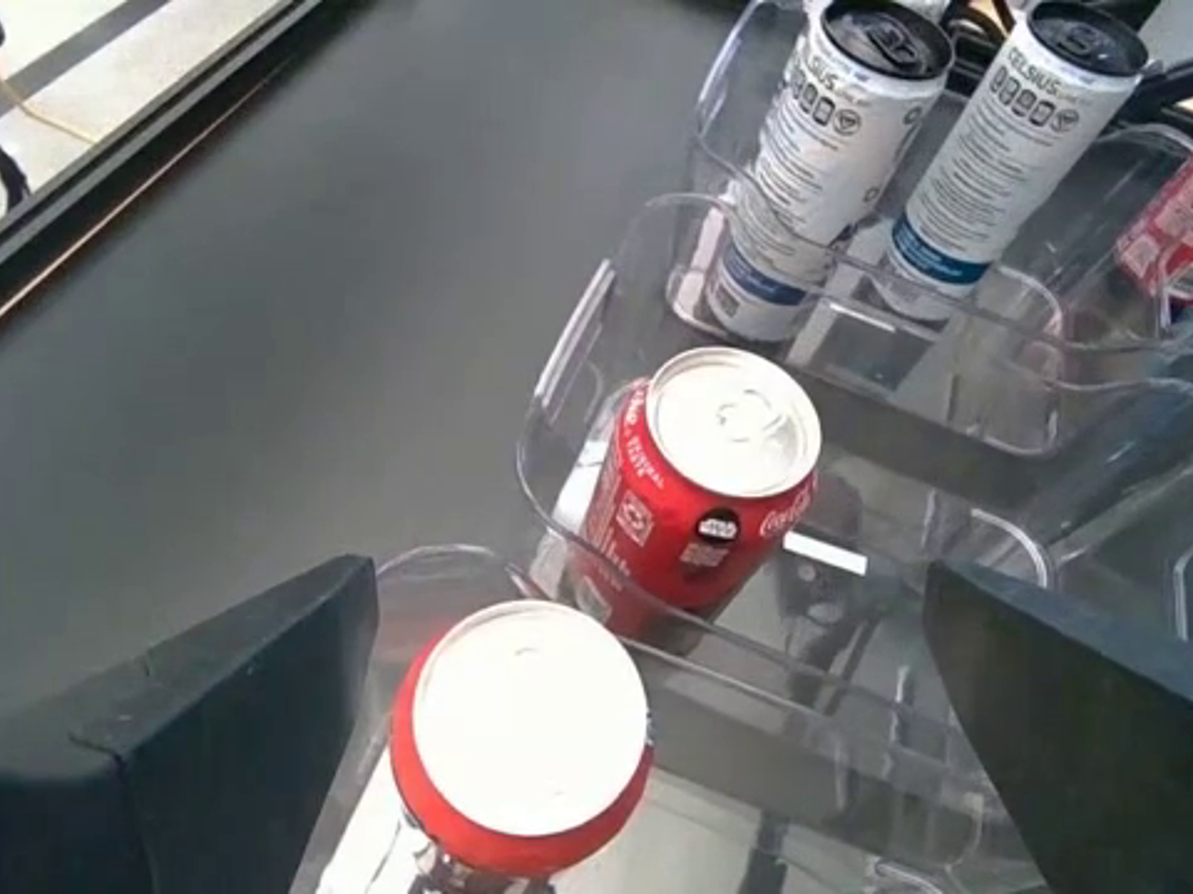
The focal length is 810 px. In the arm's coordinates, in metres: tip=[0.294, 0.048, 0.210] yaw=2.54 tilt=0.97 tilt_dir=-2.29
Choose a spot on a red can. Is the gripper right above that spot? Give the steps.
Red can: at (523, 741)
Spot straight below the gripper: (569, 763)
Gap right in the image ≈ -0.011 m
Gap up in the image ≈ 0.005 m
Image right, in the arm's axes = (cos(yaw), sin(yaw)) = (cos(2.54), sin(2.54)) = (-0.824, 0.566)
Image up, in the arm's axes = (-sin(yaw), cos(yaw)) = (-0.566, -0.824)
Move = gap right · image right + gap up · image up = -0.011 · (-0.824, 0.566) + 0.005 · (-0.566, -0.824) = (0.006, -0.010) m
Goal = tip + move = (0.294, 0.048) + (0.006, -0.010) = (0.300, 0.038) m
Length of the move = √(0.006² + (-0.010)²) = 0.012 m
Lined up (within 0.02 m)? 0.012 < 0.02, so yes
